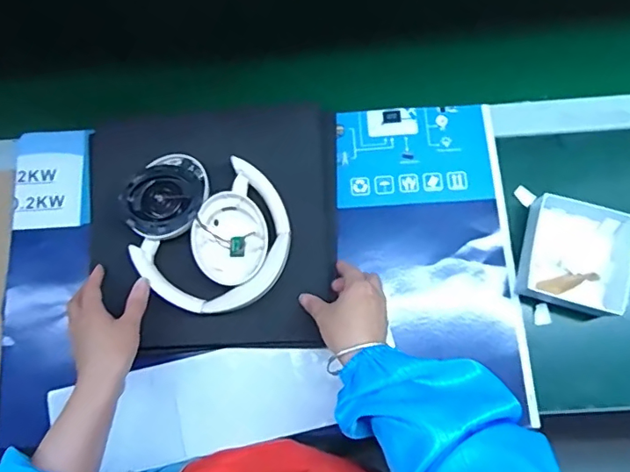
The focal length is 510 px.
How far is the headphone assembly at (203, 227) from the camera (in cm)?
52.9
